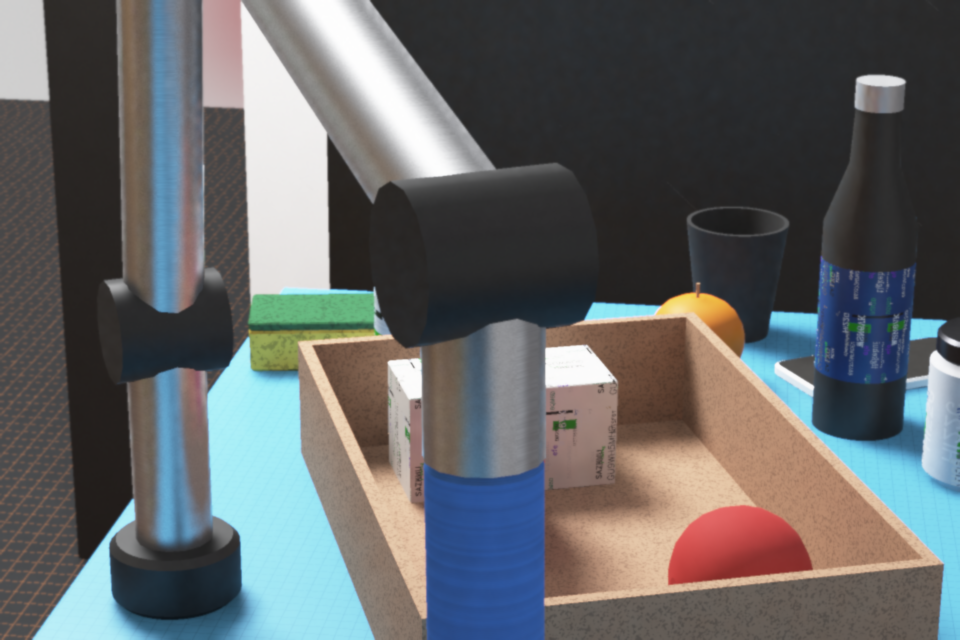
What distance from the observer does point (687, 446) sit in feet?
4.44

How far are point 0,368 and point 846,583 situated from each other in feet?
10.62

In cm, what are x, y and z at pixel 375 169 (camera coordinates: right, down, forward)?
(-3.5, -5.1, 71.9)

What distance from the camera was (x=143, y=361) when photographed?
1.09 meters

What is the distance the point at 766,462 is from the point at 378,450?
25.3 cm

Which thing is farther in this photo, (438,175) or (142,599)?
(142,599)

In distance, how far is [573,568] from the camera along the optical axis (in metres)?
1.19

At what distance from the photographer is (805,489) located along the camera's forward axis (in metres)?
1.19

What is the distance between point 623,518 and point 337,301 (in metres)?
0.35

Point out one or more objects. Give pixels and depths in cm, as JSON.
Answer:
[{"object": "cup", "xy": [739, 261], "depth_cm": 151.3}, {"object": "bottle", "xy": [867, 278], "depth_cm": 133.5}]

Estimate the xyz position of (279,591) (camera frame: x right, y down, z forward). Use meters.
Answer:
(-0.110, 0.149, 1.166)

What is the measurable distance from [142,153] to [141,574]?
0.23 m

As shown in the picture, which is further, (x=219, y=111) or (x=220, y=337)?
(x=219, y=111)

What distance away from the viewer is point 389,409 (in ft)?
4.31

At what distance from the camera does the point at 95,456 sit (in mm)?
3223

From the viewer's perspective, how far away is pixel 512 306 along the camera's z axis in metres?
0.68

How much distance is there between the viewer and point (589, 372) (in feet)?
4.23

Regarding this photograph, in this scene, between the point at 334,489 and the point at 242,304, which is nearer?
the point at 334,489
